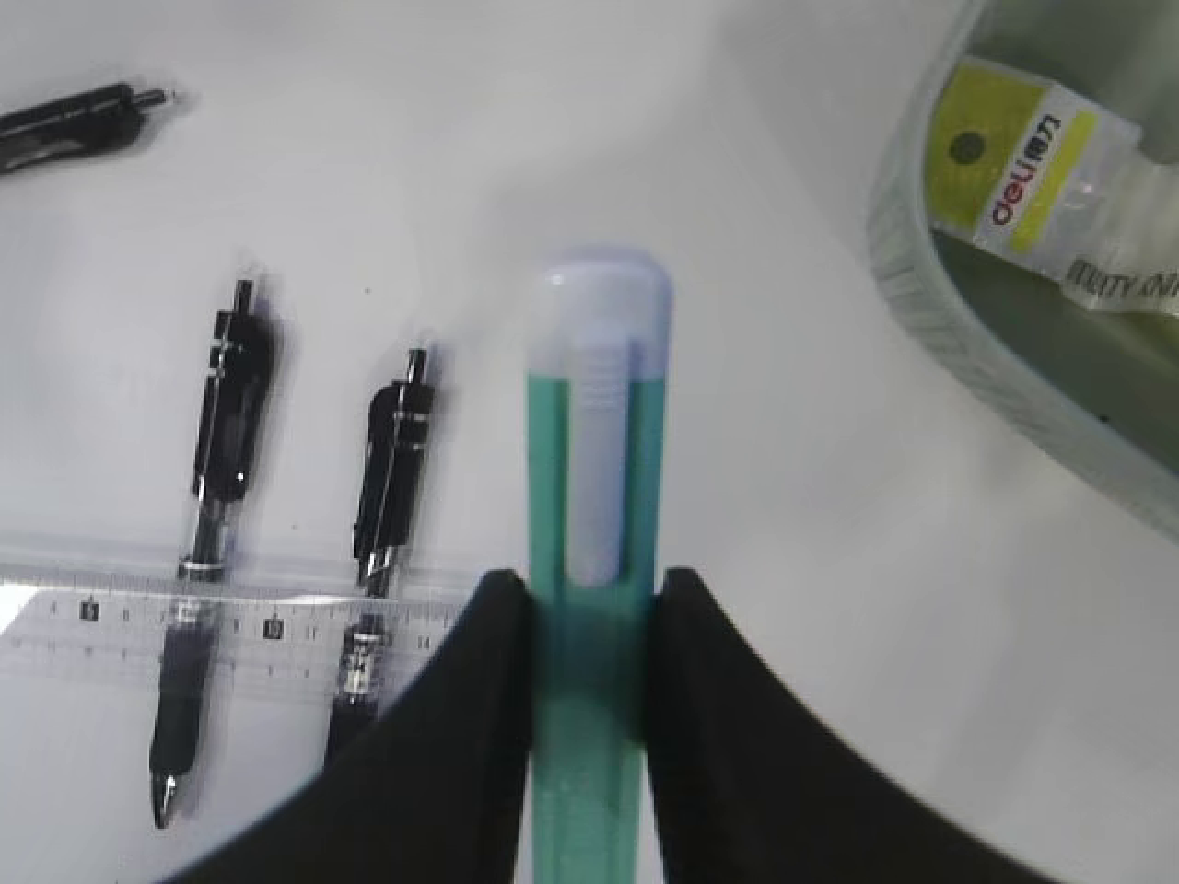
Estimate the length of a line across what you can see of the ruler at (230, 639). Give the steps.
Real size: about 3.0 cm
Edges: (230, 689), (232, 586)
Size in the image = sqrt((232 - 230)^2 + (689 - 586)^2) = 103 px
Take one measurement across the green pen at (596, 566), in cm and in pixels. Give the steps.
Real size: about 1.4 cm
Edges: (531, 563), (652, 570)
Size in the image = sqrt((652 - 531)^2 + (570 - 563)^2) = 121 px
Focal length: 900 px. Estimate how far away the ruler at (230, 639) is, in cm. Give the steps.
Depth = focal length * real size / size in the image = 900 * 3.0 / 103 = 26.2 cm
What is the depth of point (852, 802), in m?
0.07
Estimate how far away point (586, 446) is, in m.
0.10
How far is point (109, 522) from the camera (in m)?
0.25
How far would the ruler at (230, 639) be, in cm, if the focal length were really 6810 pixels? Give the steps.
Depth = focal length * real size / size in the image = 6810 * 3.0 / 103 = 198.3 cm
